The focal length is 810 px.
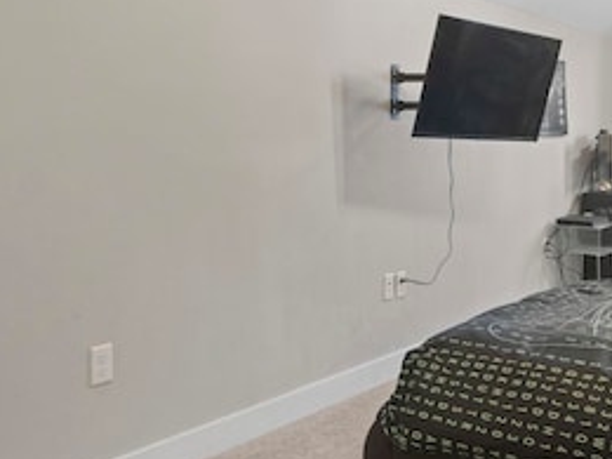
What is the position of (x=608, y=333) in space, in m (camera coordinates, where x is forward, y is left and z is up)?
(2.59, -0.99, -0.34)

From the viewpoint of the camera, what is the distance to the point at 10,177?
8.27 feet

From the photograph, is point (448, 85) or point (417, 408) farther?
point (448, 85)

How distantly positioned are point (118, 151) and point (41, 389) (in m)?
0.75

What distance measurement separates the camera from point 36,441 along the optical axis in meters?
2.65

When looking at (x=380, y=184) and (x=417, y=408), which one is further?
(x=380, y=184)

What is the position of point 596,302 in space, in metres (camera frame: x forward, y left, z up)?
(3.04, -1.12, -0.29)

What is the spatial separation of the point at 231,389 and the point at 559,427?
4.58 feet

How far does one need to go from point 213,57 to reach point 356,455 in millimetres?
1534

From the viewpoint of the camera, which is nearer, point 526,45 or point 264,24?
point 264,24

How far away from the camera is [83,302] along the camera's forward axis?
8.95 ft

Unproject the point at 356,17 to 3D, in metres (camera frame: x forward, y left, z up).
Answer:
(3.58, -0.23, 0.95)

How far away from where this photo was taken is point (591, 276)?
5228mm

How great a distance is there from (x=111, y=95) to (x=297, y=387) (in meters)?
1.45

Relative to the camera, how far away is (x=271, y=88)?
3.25 meters

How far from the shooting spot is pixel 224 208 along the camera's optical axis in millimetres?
3124

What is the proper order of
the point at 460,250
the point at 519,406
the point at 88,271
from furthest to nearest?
the point at 460,250, the point at 88,271, the point at 519,406

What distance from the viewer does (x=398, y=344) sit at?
13.2 feet

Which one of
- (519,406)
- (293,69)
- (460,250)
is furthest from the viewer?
(460,250)

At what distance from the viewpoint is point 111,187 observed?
2.77 meters

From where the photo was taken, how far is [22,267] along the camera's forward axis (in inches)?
101

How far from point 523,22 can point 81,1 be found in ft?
9.64

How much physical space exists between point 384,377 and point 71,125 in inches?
77.4
